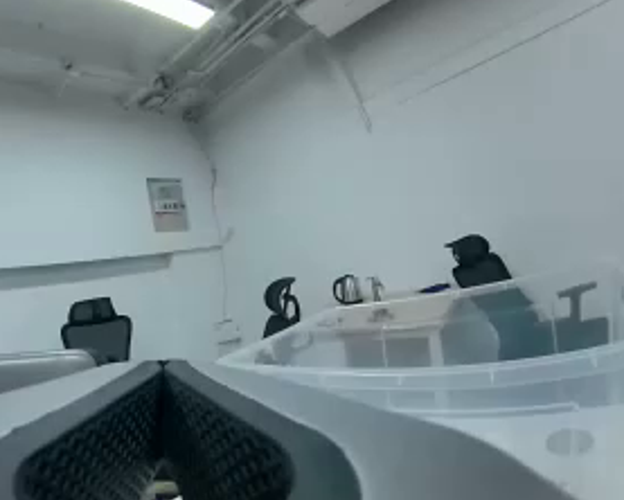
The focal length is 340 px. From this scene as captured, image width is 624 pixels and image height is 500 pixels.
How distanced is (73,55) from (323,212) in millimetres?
2526

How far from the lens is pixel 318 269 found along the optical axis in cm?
311.8

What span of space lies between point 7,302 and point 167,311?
1393 millimetres

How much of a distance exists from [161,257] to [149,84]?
1.589 metres

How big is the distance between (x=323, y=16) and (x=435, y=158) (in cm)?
134.4

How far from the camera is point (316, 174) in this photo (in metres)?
3.039

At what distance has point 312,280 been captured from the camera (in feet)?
10.318

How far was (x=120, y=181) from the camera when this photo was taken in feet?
8.381

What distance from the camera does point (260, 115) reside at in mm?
3225

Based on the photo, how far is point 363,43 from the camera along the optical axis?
2.672 meters

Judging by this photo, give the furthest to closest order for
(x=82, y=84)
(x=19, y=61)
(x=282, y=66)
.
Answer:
1. (x=282, y=66)
2. (x=82, y=84)
3. (x=19, y=61)

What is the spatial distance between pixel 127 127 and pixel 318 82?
183.5 centimetres

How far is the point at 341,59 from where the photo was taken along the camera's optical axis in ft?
9.110

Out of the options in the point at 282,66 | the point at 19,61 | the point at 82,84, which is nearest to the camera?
the point at 19,61

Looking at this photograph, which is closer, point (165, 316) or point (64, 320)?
point (64, 320)

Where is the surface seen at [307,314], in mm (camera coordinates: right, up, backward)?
(-29, -571, -3188)

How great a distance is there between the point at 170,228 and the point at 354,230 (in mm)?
1636

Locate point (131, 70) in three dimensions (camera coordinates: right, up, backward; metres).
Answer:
(-1.507, 1.597, -2.446)

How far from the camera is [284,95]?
3.074 metres

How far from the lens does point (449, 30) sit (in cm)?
237.6

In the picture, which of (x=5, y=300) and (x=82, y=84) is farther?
(x=82, y=84)

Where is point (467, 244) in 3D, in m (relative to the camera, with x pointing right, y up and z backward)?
(0.938, 0.015, -2.173)

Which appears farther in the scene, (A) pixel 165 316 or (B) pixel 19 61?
(A) pixel 165 316
